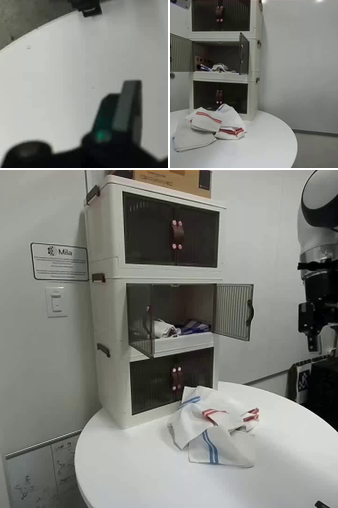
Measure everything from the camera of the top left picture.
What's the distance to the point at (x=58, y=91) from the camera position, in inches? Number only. 21.6
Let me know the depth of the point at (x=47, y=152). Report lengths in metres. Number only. 0.115
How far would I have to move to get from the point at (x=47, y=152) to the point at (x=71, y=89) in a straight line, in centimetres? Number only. 43.1
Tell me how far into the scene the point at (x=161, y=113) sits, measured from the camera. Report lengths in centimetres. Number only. 53.6
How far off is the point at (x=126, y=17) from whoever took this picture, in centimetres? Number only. 52.3
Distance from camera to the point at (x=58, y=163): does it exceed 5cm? yep
